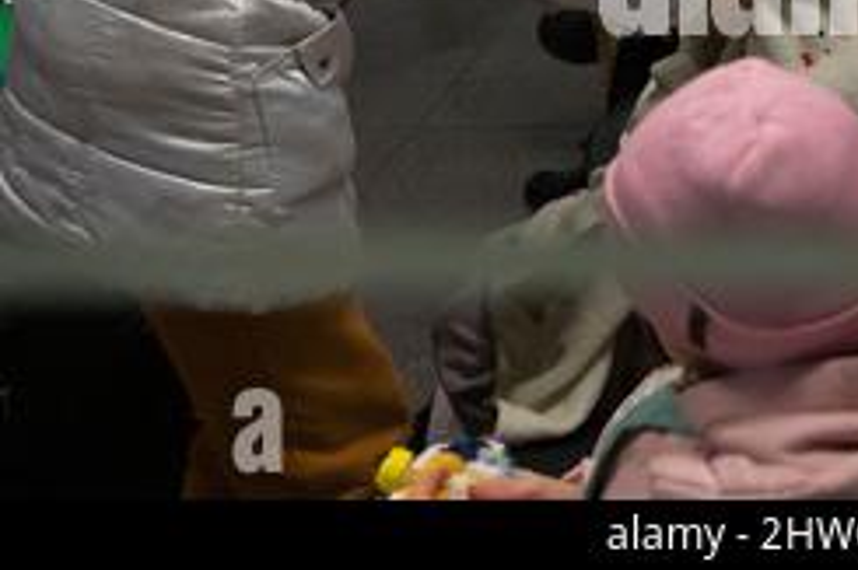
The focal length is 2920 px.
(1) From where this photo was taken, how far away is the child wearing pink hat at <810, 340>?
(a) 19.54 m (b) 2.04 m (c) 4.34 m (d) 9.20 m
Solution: b
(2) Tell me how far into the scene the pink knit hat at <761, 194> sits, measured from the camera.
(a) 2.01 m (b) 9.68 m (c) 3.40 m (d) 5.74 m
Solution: a
